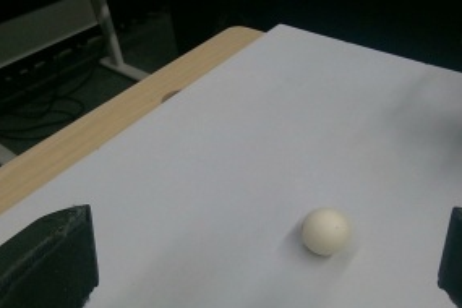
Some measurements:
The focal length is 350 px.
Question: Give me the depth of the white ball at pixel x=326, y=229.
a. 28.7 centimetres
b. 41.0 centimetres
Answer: a. 28.7 centimetres

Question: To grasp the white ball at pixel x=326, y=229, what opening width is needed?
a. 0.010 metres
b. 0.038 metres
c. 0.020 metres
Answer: b. 0.038 metres

